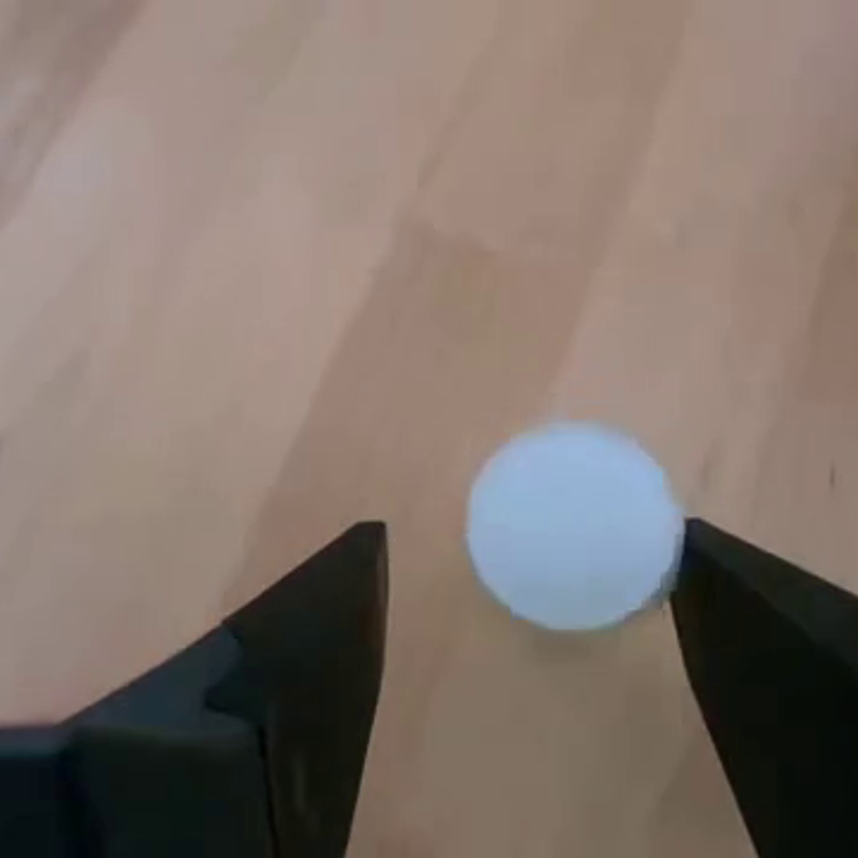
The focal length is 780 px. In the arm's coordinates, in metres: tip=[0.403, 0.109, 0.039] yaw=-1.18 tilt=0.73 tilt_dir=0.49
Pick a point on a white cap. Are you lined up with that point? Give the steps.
White cap: pixel (573, 525)
Going straight down, the gripper lands at: (541, 562)
Gap right in the image ≈ 0.003 m
Gap up in the image ≈ 0.000 m
Image right, in the arm's axes = (cos(yaw), sin(yaw)) = (cos(-1.18), sin(-1.18)) = (0.381, -0.925)
Image up, in the arm's axes = (-sin(yaw), cos(yaw)) = (0.925, 0.381)
Move = gap right × image right + gap up × image up = 0.003 × (0.381, -0.925) + 0.000 × (0.925, 0.381) = (0.001, -0.003) m
Goal = tip + move = (0.403, 0.109) + (0.001, -0.003) = (0.404, 0.106) m
Distance to move = √(0.001² + (-0.003)²) = 0.003 m
Lined up (within 0.02 m)? 0.003 < 0.02, so yes
